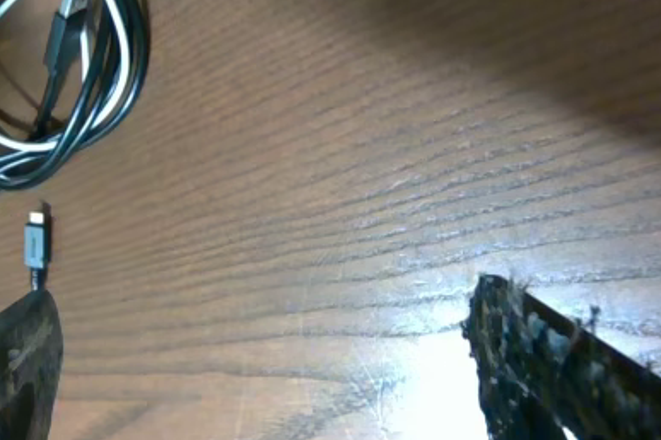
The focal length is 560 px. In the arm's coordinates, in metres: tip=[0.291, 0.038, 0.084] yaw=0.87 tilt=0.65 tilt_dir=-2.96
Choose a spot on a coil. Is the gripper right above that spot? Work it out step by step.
Coil: pixel (43, 23)
Going straight down, the gripper lands at: (404, 240)
Offset right in the image ≈ -0.167 m
Offset up in the image ≈ 0.084 m
Image right, in the arm's axes = (cos(yaw), sin(yaw)) = (cos(0.87), sin(0.87)) = (0.645, 0.764)
Image up, in the arm's axes = (-sin(yaw), cos(yaw)) = (-0.764, 0.645)
Move = offset right * image right + offset up * image up = -0.167 * (0.645, 0.764) + 0.084 * (-0.764, 0.645) = (-0.172, -0.073) m
Goal = tip + move = (0.291, 0.038) + (-0.172, -0.073) = (0.119, -0.035) m
Distance to move = sqrt((-0.172)^2 + (-0.073)^2) = 0.187 m
Lined up (within 0.02 m)? 0.187 >= 0.02, so no
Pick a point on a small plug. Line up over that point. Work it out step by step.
Small plug: pixel (38, 244)
Going straight down, the gripper lands at: (404, 240)
Offset right in the image ≈ -0.173 m
Offset up in the image ≈ -0.022 m
Image right, in the arm's axes = (cos(yaw), sin(yaw)) = (cos(0.87), sin(0.87)) = (0.645, 0.764)
Image up, in the arm's axes = (-sin(yaw), cos(yaw)) = (-0.764, 0.645)
Move = offset right * image right + offset up * image up = -0.173 * (0.645, 0.764) + (-0.022) * (-0.764, 0.645) = (-0.095, -0.146) m
Goal = tip + move = (0.291, 0.038) + (-0.095, -0.146) = (0.196, -0.108) m
Distance to move = sqrt((-0.095)^2 + (-0.146)^2) = 0.174 m
Lined up before the move (within 0.02 m)? 0.174 >= 0.02, so no
